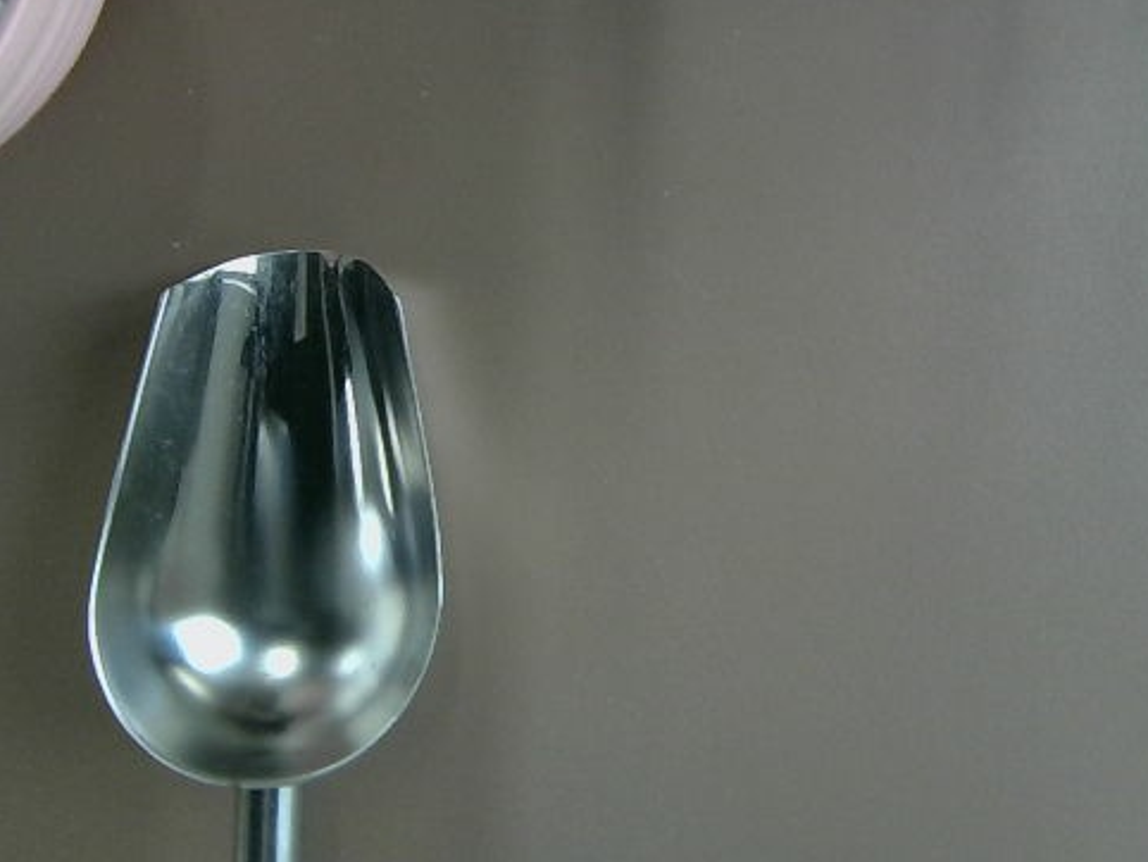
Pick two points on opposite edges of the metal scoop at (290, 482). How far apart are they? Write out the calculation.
True size ≈ 14.8 cm
Edge pixels: (225, 781), (339, 260)
Apparent size = √((339 - 225)² + (781 - 260)²) = 533 px
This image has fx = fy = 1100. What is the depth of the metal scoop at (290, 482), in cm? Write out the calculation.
Depth = focal length × true size / apparent size = 1100 × 14.8 / 533 = 30.5 cm
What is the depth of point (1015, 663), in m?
0.34
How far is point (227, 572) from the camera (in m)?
0.32
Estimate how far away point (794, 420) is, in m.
0.34
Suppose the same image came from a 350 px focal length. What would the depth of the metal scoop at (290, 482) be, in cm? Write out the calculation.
Depth = focal length × true size / apparent size = 350 × 14.8 / 533 = 9.7 cm
